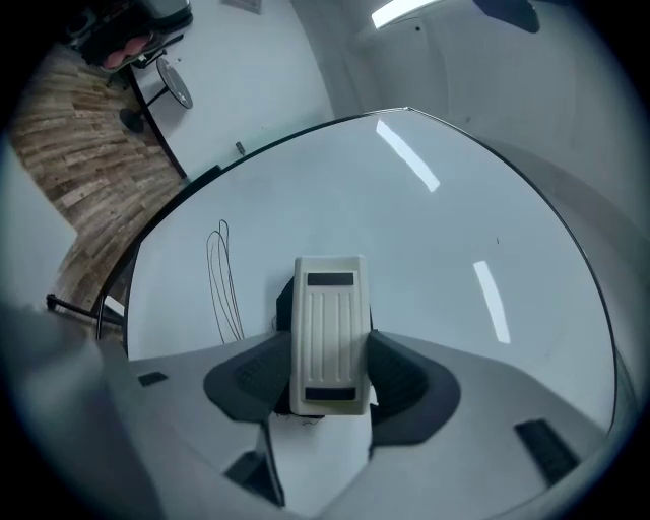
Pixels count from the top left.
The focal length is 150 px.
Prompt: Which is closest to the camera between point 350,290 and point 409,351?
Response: point 409,351

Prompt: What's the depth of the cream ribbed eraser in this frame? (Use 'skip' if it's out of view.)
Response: 10.3 cm

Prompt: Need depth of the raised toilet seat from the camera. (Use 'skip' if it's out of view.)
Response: skip

